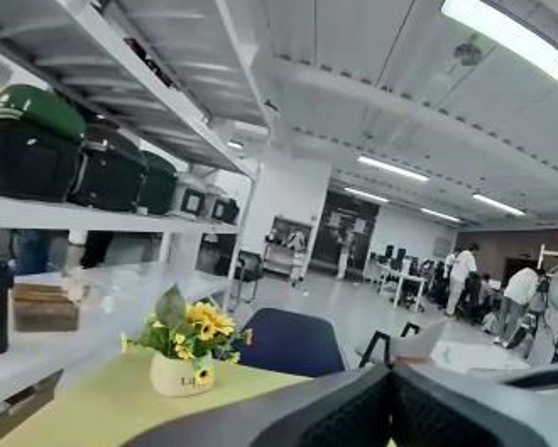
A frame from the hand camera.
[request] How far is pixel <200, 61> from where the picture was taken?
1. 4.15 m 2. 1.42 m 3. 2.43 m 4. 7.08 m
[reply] 2.
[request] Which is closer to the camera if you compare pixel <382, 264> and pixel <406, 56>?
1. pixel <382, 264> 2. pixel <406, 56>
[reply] 2.
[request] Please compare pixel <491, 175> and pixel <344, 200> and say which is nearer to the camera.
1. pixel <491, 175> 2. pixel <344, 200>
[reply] 1.
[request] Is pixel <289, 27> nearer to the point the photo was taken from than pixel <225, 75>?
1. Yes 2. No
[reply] 2.
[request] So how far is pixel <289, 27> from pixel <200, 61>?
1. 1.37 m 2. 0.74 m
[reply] 1.
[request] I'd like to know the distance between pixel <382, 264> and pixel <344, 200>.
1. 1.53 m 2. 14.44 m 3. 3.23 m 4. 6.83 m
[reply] 1.
